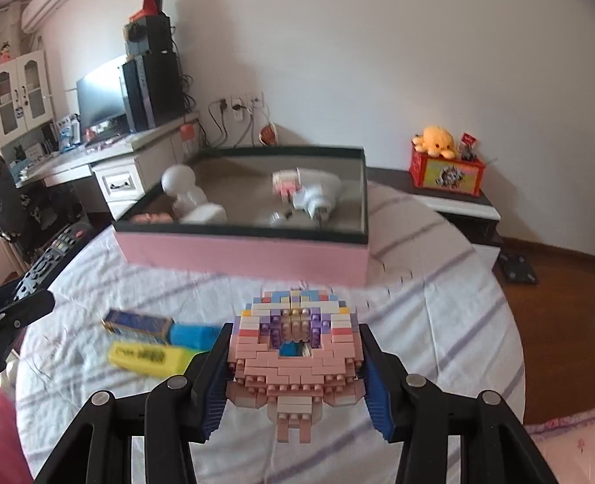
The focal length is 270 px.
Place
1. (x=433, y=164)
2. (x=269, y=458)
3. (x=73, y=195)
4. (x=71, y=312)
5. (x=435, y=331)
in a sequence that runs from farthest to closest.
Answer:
(x=73, y=195) → (x=433, y=164) → (x=71, y=312) → (x=435, y=331) → (x=269, y=458)

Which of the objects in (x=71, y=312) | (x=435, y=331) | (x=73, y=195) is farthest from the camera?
(x=73, y=195)

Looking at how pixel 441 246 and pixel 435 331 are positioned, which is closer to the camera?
pixel 435 331

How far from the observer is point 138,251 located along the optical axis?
0.903ft

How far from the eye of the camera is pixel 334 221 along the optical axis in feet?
1.07

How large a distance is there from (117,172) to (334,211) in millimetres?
1051

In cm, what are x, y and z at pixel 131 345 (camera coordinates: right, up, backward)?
(-14.0, -8.4, -18.4)

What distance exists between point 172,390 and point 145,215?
0.28 metres

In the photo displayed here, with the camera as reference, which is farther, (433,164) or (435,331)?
(433,164)

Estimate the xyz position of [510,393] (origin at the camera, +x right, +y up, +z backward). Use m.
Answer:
(0.166, -0.111, -0.135)

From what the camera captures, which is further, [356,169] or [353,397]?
[356,169]

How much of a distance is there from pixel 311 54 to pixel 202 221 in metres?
1.14

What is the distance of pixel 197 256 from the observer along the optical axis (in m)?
0.26

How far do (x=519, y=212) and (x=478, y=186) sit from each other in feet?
1.80

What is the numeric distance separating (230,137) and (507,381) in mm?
1473

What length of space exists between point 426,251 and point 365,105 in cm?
110.9

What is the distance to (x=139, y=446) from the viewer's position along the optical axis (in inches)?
4.85

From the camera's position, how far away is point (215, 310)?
0.756 ft

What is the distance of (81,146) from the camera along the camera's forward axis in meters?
1.31

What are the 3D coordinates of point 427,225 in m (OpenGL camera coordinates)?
(0.164, 0.024, -0.315)

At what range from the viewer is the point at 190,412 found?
0.06 meters

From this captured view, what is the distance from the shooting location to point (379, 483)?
0.10 m

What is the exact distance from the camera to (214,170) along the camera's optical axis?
0.46 metres
